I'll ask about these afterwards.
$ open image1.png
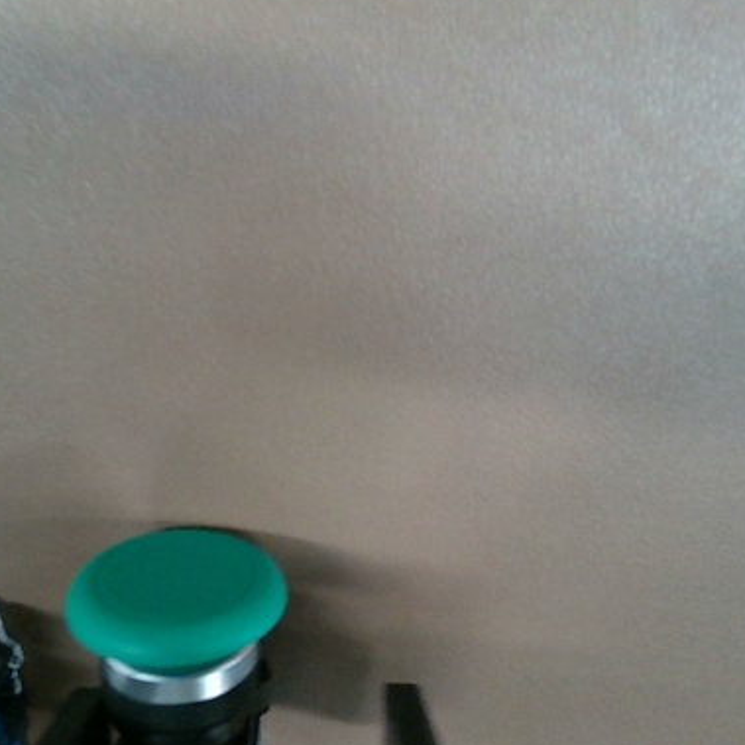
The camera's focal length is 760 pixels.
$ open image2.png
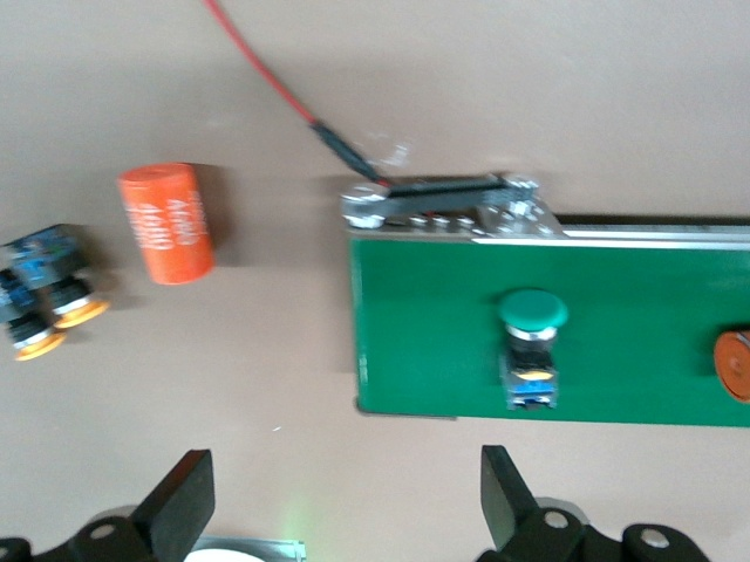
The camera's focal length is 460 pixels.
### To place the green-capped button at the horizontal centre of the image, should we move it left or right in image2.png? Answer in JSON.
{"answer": "left"}

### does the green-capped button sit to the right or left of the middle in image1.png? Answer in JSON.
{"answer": "left"}

